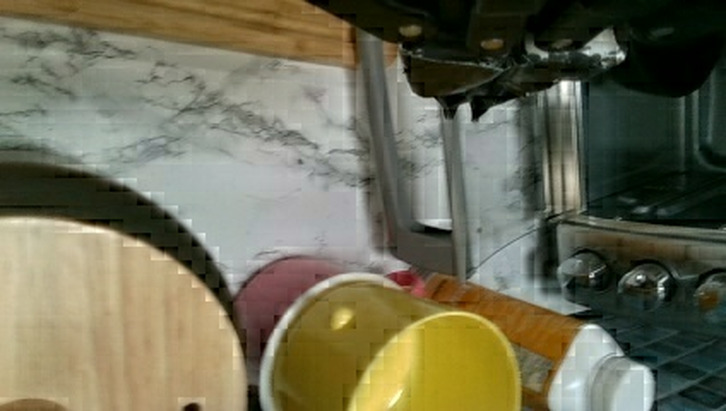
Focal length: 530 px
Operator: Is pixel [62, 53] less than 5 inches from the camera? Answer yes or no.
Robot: no
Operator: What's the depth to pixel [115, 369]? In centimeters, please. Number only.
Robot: 17.2
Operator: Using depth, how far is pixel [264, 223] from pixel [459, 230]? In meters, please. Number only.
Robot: 0.132
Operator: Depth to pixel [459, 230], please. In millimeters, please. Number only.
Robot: 351
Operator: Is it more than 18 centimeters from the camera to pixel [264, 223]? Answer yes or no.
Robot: yes
